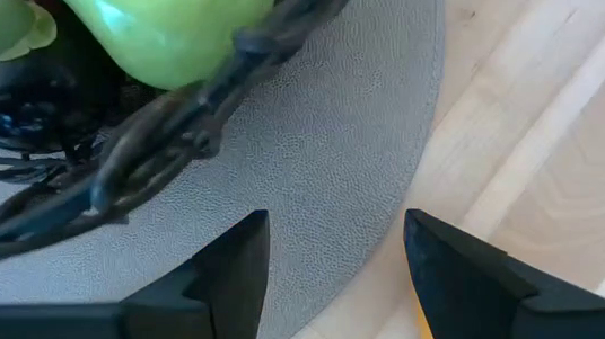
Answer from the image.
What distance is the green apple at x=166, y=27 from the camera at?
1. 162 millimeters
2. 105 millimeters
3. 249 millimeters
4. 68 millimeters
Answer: 2. 105 millimeters
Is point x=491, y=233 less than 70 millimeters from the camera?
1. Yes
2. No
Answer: 2. No
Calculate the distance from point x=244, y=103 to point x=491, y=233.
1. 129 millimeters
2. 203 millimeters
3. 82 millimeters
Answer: 1. 129 millimeters
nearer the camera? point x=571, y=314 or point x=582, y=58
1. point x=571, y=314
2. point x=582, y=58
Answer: 1. point x=571, y=314
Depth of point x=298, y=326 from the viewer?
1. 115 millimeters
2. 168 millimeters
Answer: 2. 168 millimeters
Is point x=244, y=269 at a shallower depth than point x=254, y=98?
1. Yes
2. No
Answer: 1. Yes
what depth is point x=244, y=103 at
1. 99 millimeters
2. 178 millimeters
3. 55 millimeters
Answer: 2. 178 millimeters
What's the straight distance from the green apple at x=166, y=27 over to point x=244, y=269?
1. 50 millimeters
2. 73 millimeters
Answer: 2. 73 millimeters
